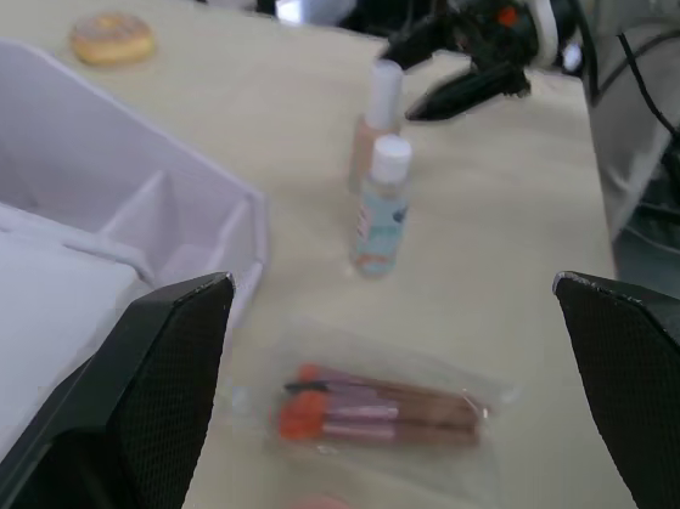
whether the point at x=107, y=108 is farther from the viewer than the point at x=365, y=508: Yes.
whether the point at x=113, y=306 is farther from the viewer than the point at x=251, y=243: No.
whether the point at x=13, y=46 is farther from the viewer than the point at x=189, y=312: Yes.
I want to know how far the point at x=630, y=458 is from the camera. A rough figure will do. 73 millimetres.
